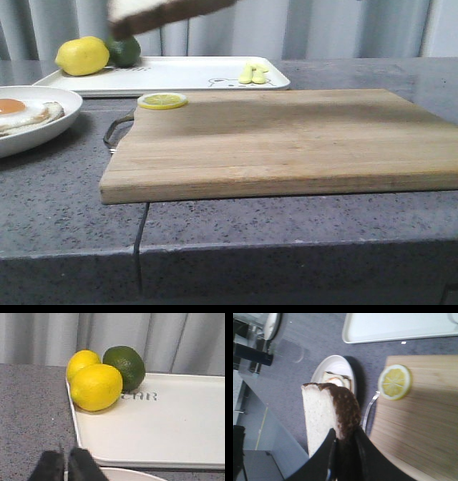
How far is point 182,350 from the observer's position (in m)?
0.757

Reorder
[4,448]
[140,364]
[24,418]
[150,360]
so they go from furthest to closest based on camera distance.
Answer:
[150,360] > [140,364] > [24,418] > [4,448]

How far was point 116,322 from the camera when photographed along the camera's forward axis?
71.2 centimetres

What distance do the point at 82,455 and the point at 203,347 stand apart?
711mm

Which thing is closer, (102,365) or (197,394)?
(102,365)

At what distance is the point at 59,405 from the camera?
56.9 cm

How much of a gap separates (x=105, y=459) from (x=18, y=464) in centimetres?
9.6

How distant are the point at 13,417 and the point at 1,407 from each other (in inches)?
1.28

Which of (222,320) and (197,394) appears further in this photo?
(222,320)

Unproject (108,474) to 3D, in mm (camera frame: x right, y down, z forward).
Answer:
(-4, 77, 395)

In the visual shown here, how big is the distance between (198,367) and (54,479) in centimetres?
74.0

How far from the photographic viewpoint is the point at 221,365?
835 mm

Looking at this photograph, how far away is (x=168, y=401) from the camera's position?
2.040 feet

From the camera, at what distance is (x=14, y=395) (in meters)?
0.579

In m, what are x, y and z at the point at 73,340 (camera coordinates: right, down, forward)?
(-0.072, -0.104, 0.714)

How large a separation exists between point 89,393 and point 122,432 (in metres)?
0.068

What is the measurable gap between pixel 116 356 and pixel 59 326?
0.142 m

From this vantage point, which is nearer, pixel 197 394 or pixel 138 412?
pixel 138 412

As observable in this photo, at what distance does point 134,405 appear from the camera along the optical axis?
0.594 m

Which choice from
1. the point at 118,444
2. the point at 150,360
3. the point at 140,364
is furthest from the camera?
the point at 150,360

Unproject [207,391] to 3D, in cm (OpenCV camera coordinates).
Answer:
(15.6, -0.9, 67.7)

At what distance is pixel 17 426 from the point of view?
0.499 meters

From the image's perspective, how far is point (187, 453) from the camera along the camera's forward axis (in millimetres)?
490
